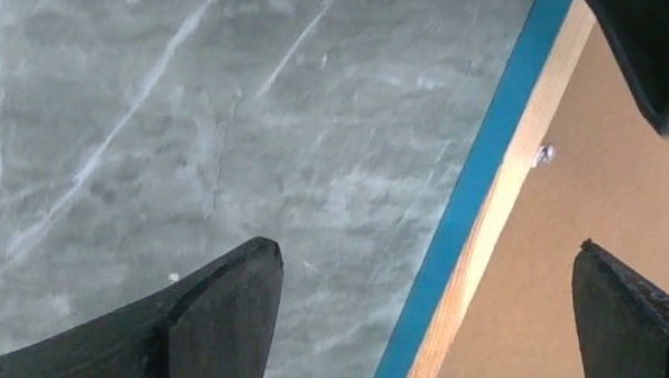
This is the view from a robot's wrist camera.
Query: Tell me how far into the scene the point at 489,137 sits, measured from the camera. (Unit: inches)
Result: Approx. 10.0 in.
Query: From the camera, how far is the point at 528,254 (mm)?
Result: Approx. 292 mm.
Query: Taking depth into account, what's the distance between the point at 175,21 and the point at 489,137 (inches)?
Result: Approx. 4.7 in.
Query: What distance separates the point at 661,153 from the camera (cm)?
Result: Approx. 29.6 cm.
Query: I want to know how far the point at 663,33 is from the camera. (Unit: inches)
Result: Approx. 6.5 in.
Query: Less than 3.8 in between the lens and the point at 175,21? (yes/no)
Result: No.
